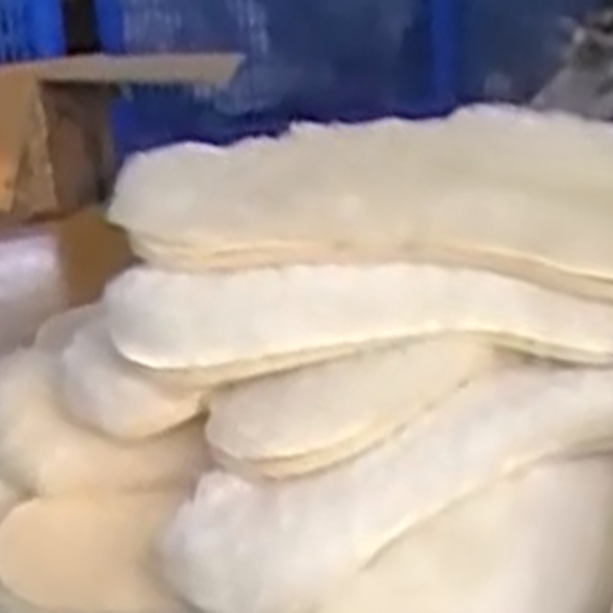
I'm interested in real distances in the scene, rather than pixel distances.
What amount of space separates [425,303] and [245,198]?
0.076 meters

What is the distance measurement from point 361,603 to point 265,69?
2070 mm

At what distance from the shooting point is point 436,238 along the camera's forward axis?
1.718ft

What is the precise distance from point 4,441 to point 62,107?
0.722 metres

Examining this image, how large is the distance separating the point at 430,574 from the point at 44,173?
815 mm

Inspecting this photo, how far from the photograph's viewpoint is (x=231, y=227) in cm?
51.7

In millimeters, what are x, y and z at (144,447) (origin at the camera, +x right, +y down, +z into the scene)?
(-60, 52, 523)

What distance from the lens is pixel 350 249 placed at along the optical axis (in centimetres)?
52.5

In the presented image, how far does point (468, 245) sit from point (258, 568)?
0.142 meters

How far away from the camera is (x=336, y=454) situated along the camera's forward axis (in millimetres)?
495

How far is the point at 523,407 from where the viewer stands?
523mm

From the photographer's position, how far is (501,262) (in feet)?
1.718

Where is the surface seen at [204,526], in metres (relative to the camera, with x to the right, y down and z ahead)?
(-0.035, 0.076, 0.489)

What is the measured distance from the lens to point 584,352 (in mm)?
536

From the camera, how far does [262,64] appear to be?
244.7 cm

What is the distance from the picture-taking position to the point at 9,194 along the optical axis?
1.095 meters

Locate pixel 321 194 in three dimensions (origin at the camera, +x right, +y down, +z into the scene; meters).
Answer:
(0.005, -0.040, 0.526)

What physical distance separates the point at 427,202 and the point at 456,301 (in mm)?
38
